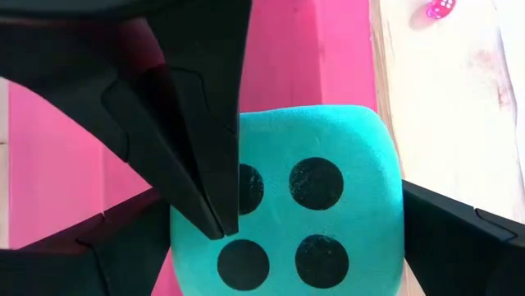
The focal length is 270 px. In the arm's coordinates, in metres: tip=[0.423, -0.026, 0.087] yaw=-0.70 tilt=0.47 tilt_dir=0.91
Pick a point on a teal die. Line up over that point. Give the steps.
Teal die: pixel (316, 206)
Where the gripper would land: (287, 192)
Error right in the image ≈ 0.008 m
Error up in the image ≈ -0.003 m
Image right, in the arm's axes = (cos(yaw), sin(yaw)) = (cos(-0.70), sin(-0.70)) = (0.765, -0.644)
Image up, in the arm's axes = (-sin(yaw), cos(yaw)) = (0.644, 0.765)
Move = error right × image right + error up × image up = 0.008 × (0.765, -0.644) + (-0.003) × (0.644, 0.765) = (0.004, -0.007) m
New position = tip + move = (0.423, -0.026) + (0.004, -0.007) = (0.427, -0.033) m
Distance to move = √(0.004² + (-0.007)²) = 0.008 m
Lined up already (within 0.02 m)? 0.008 < 0.02, so yes
